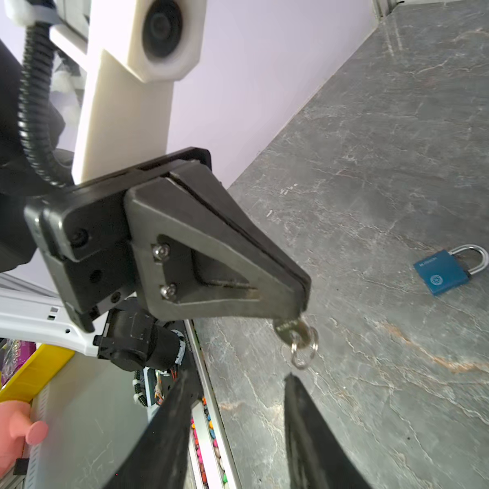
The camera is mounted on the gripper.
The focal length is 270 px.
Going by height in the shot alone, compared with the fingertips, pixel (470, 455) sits lower.
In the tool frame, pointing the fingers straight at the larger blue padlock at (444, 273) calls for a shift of 22.0 centimeters right and 7.5 centimeters down.
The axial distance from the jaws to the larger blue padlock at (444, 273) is 17.6 centimeters.
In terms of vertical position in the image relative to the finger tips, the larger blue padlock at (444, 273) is further up.
